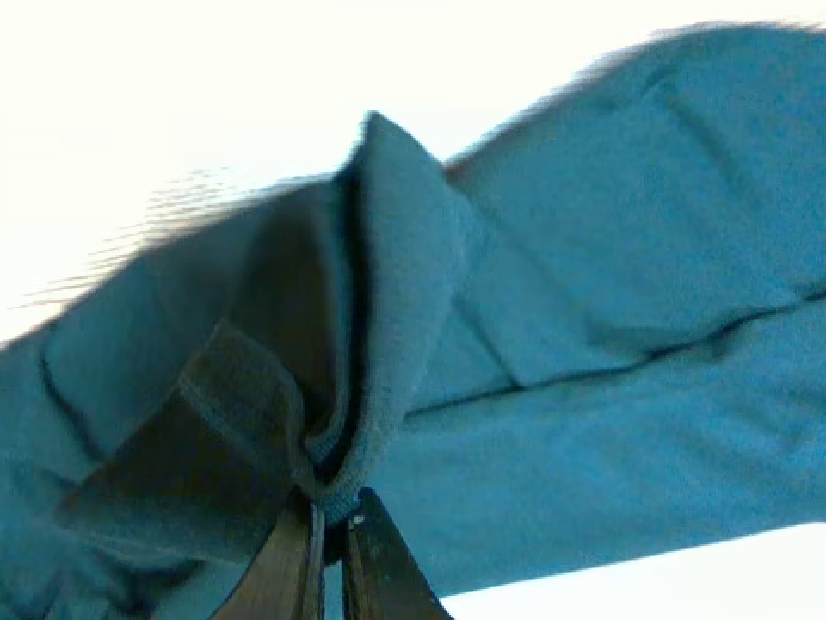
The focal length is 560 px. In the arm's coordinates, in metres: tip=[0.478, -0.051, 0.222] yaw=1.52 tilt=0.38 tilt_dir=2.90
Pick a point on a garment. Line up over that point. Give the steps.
Garment: at (548, 334)
Where the gripper would land: (305, 334)
Offset right in the picture ≈ 0.143 m
Offset up in the picture ≈ 0.000 m
Picture right, in the arm's axes = (cos(yaw), sin(yaw)) = (cos(1.52), sin(1.52)) = (0.051, 0.999)
Picture up, in the arm's axes = (-sin(yaw), cos(yaw)) = (-0.999, 0.051)
Move = offset right × picture right + offset up × picture up = 0.143 × (0.051, 0.999) + 0.000 × (-0.999, 0.051) = (0.007, 0.143) m
Goal = tip + move = (0.478, -0.051) + (0.007, 0.143) = (0.485, 0.092) m
Distance to move = √(0.007² + 0.143²) = 0.143 m
Lined up before moving (within 0.02 m)? 0.143 ≥ 0.02, so no
